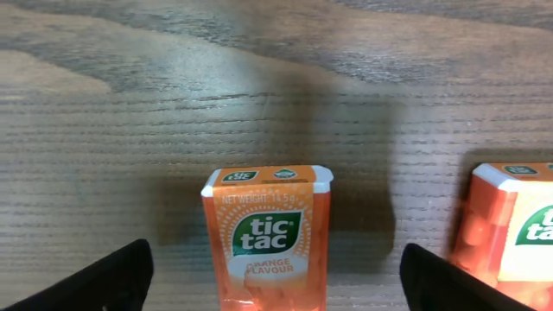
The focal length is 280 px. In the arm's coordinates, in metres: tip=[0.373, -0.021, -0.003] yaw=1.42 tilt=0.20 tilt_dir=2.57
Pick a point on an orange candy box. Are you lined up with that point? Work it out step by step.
Orange candy box: pixel (269, 233)
Going straight down, the gripper lands at: (271, 259)
Gap right in the image ≈ 0.000 m
Gap up in the image ≈ 0.014 m
Image right, in the arm's axes = (cos(yaw), sin(yaw)) = (cos(1.42), sin(1.42)) = (0.150, 0.989)
Image up, in the arm's axes = (-sin(yaw), cos(yaw)) = (-0.989, 0.150)
Move = gap right × image right + gap up × image up = 0.000 × (0.150, 0.989) + 0.014 × (-0.989, 0.150) = (-0.014, 0.002) m
Goal = tip + move = (0.373, -0.021) + (-0.014, 0.002) = (0.359, -0.019) m
Length of the move = √((-0.014)² + 0.002²) = 0.014 m
Lined up (within 0.02 m)? 0.014 < 0.02, so yes
